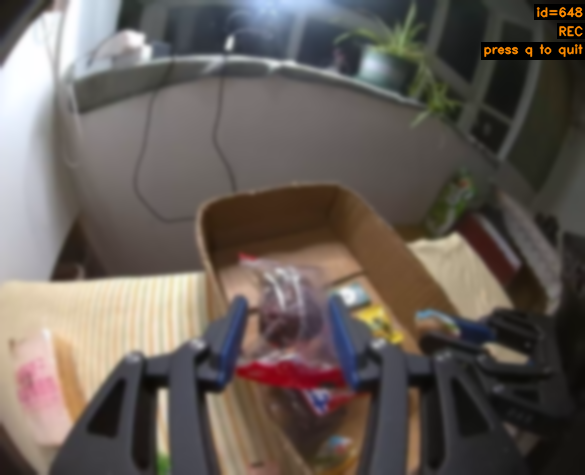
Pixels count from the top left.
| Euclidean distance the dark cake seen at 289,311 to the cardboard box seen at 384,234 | 155 millimeters. |
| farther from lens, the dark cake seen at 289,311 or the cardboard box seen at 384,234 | The cardboard box. |
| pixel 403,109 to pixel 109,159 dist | 687 millimeters. |
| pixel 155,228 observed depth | 485 millimeters. |
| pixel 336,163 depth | 525 millimeters. |
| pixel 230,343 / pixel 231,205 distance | 149 millimeters. |
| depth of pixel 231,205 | 207 millimeters. |
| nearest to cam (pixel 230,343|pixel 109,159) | Pixel 230,343. |
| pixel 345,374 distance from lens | 77 millimeters. |
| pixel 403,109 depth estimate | 441 millimeters. |
